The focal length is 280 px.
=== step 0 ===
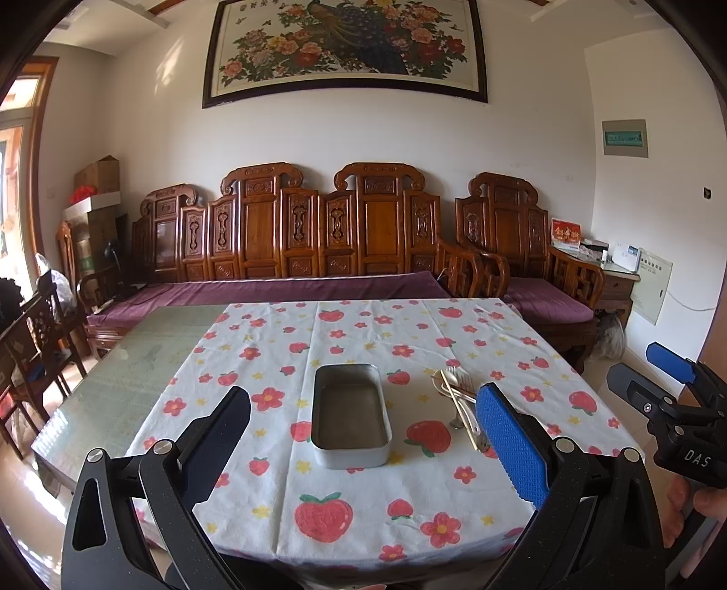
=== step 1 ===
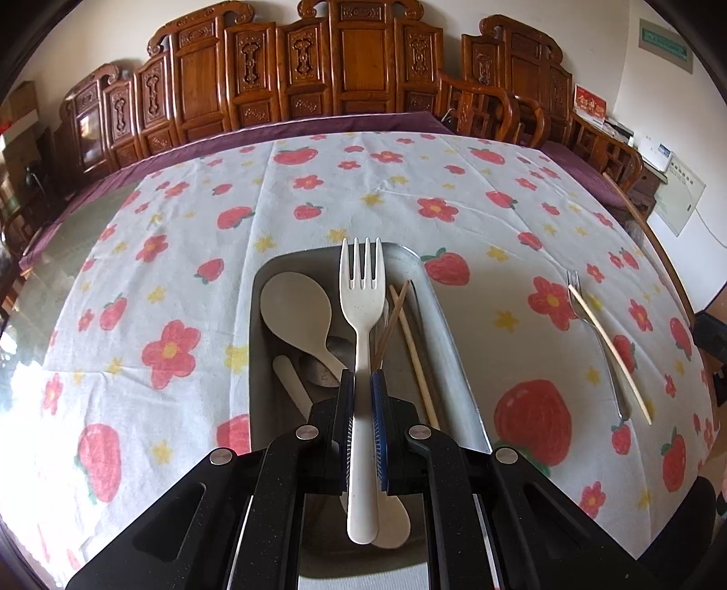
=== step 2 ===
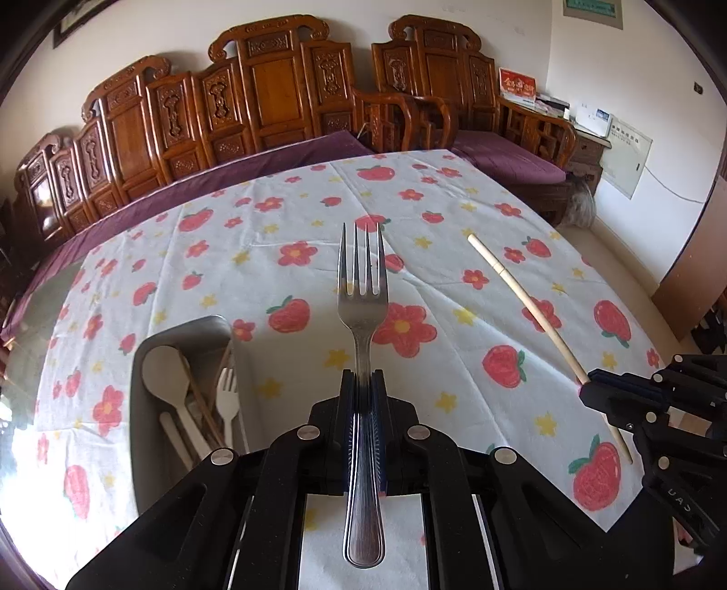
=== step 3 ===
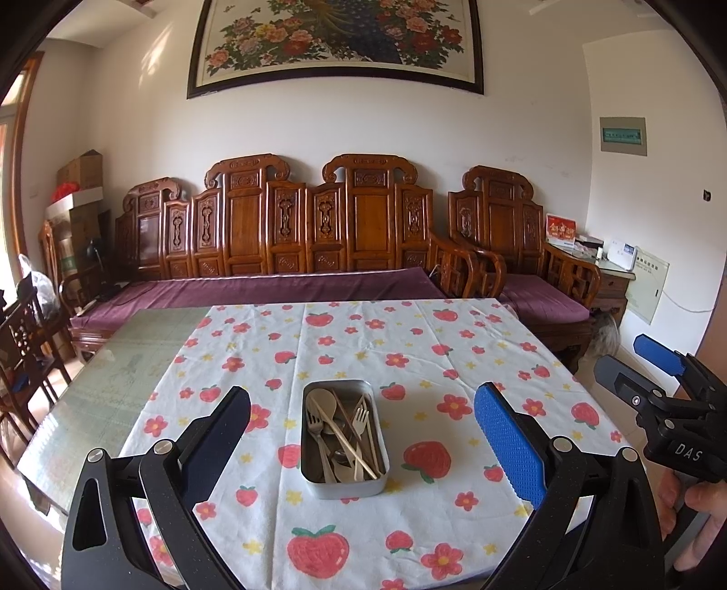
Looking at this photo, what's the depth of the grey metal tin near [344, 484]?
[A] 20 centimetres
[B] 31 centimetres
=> B
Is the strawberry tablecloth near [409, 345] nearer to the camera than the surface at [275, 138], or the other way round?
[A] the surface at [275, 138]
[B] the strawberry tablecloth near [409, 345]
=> B
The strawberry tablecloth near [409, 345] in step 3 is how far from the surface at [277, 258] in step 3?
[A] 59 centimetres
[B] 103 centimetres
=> B
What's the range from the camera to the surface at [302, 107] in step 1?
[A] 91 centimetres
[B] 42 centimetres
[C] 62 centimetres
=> A
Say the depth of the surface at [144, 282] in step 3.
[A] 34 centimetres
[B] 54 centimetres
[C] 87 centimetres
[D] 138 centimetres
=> D
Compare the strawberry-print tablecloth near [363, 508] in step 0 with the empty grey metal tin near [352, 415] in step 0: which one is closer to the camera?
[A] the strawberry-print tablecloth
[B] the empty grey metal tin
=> A
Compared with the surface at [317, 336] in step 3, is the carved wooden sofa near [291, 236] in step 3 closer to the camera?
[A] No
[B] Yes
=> A
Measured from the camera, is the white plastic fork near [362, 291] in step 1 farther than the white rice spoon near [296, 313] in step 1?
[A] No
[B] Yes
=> A
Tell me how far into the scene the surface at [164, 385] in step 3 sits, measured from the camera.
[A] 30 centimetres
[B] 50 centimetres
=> B
